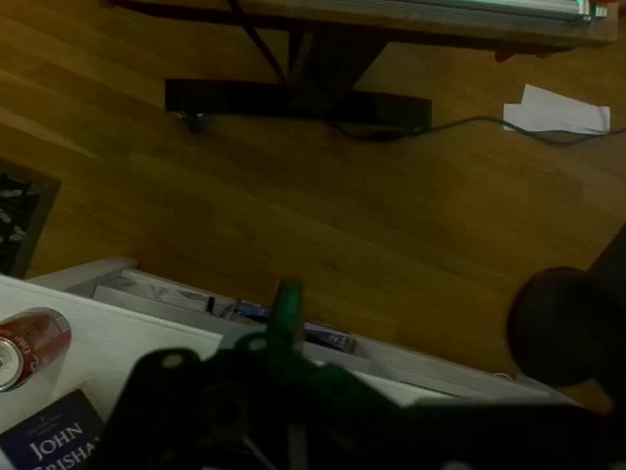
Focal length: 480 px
Taking depth into account, the surface at (353, 247) and the surface at (395, 131) are 1.1 feet apart.
The surface at (412, 80) is at a depth of 4.4 feet.
A string stretched from the surface at (412, 80) to the surface at (551, 249) would measure 2.2 feet.
The range from the camera to the surface at (353, 247) is 4.4 feet.
By my estimate, the surface at (457, 331) is 4.6 feet from the camera.
The camera is separated from the surface at (606, 281) by 4.7 feet.
The straight-line distance between the surface at (606, 281) and the surface at (457, 331) is 1.6 feet.
